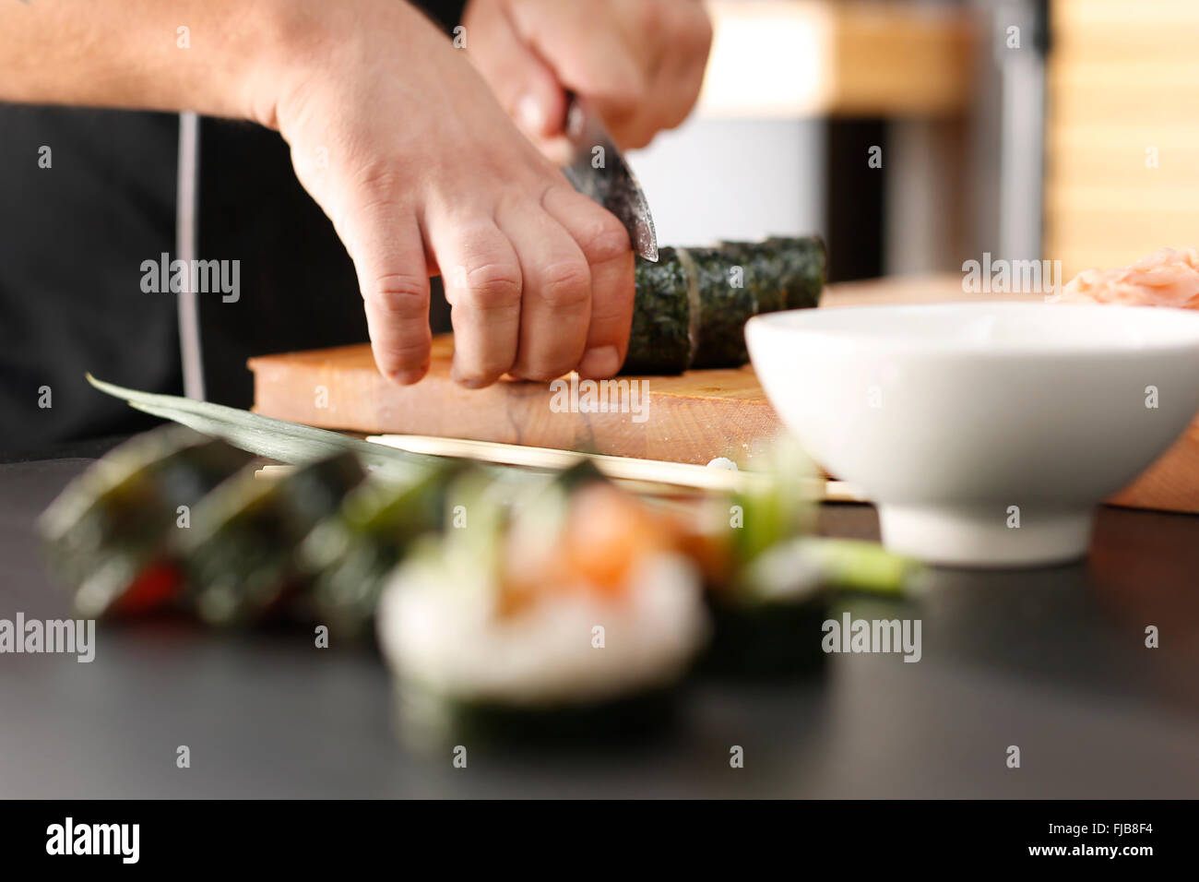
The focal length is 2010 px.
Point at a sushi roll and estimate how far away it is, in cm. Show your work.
Pixel: (544, 623)
Edge pixels: (394, 669), (698, 579)
Span in pixels = sqrt((698 - 394)**2 + (669 - 579)**2) = 317 px
Actual span ~ 4.9 cm
Depth = focal length * actual span / span in pixels = 2010 * 4.9 / 317 = 31.1 cm
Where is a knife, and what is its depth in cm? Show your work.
Pixel: (607, 175)
Edge pixels: (568, 96), (656, 259)
Span in pixels = sqrt((656 - 568)**2 + (259 - 96)**2) = 185 px
Actual span ~ 5.6 cm
Depth = focal length * actual span / span in pixels = 2010 * 5.6 / 185 = 60.8 cm
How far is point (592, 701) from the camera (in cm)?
31.3
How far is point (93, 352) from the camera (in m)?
0.718
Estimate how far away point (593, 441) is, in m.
0.527
